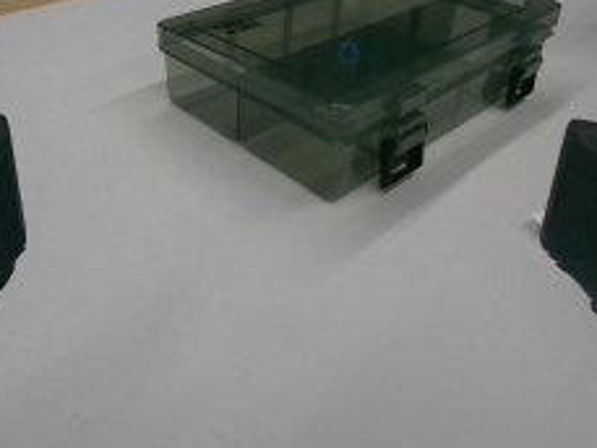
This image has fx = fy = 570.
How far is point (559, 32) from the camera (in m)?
0.434
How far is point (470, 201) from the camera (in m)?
0.255
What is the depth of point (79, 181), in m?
0.263
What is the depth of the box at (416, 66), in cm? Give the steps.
Physical size ≈ 20.3 cm
Opposite edges: (207, 122), (552, 30)
Size in the image = sqrt((552 - 207)^2 + (122 - 30)^2) = 357 px
Depth = focal length * physical size / size in the image = 570 * 20.3 / 357 = 32.4 cm
